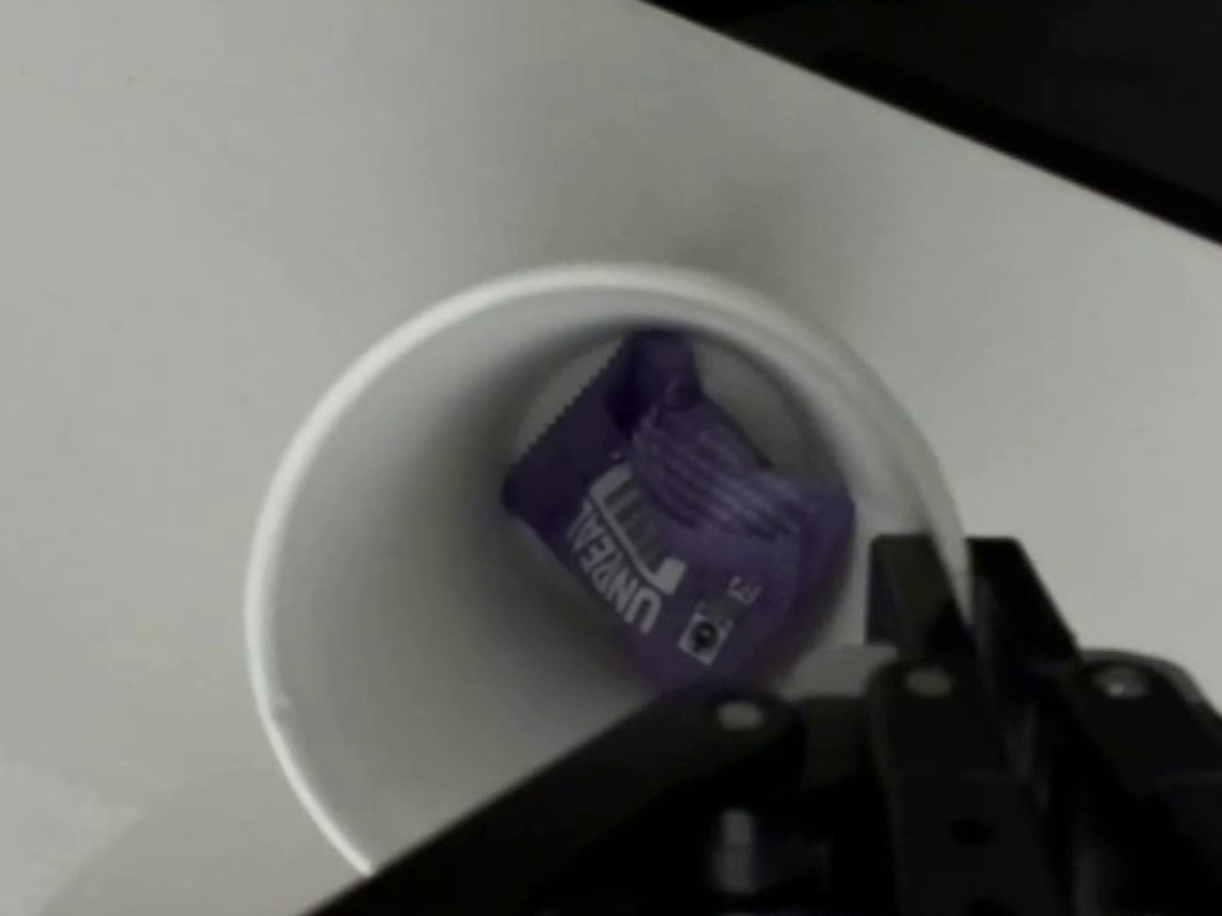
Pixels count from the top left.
Query: Ignore everything else; how wide is the purple packet?
Result: 4.0 cm
